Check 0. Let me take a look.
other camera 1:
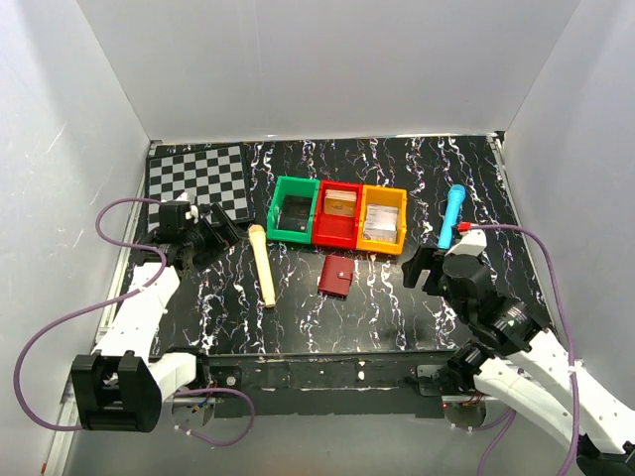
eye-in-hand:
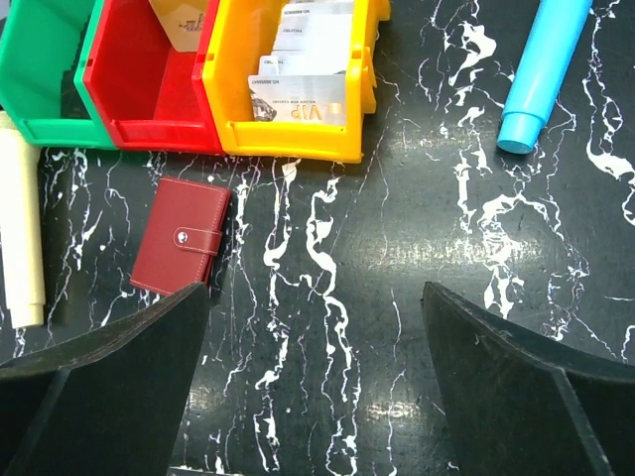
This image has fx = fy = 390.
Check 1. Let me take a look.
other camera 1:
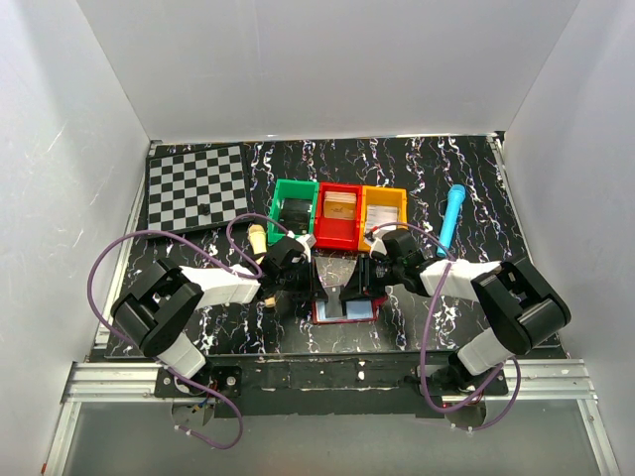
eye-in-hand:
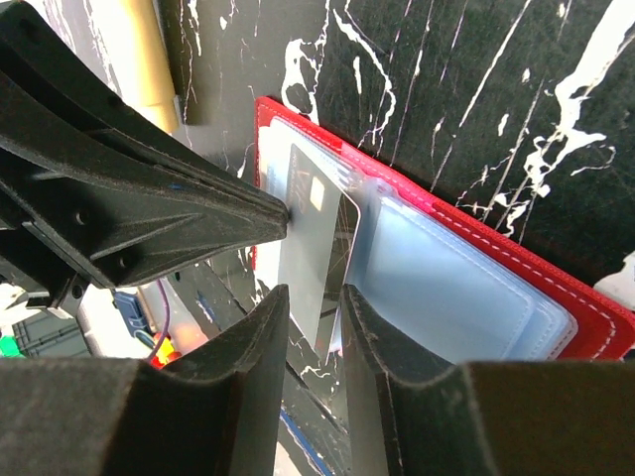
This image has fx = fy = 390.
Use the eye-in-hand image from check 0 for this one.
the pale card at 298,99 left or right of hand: Left
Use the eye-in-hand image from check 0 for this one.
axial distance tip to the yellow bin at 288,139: 7 inches
